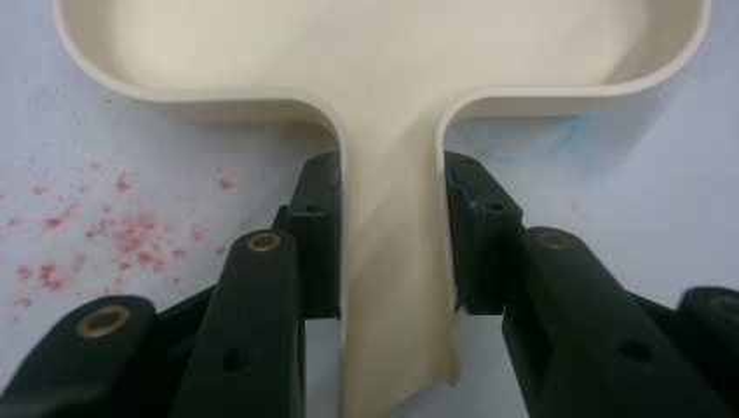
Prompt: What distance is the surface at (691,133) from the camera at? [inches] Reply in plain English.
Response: The camera sees the surface at (691,133) at a depth of 4.9 inches.

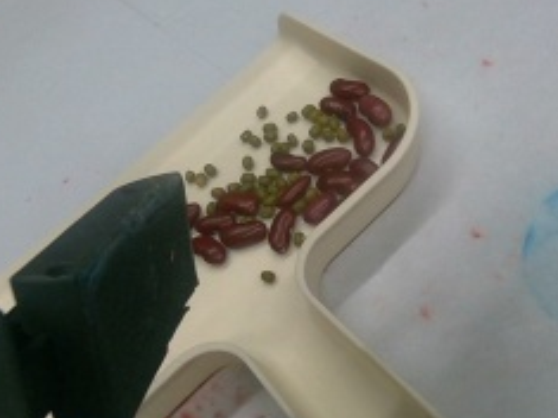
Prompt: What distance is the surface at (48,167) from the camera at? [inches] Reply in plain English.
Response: The camera sees the surface at (48,167) at a depth of 9.8 inches.

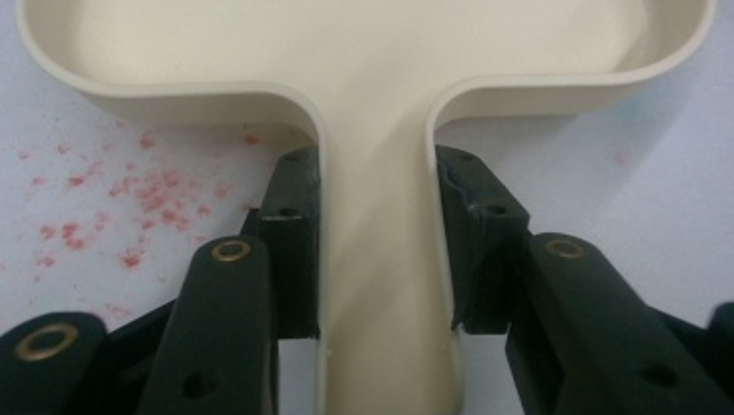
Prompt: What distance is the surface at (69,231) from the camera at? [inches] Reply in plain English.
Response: The camera sees the surface at (69,231) at a depth of 5.0 inches.

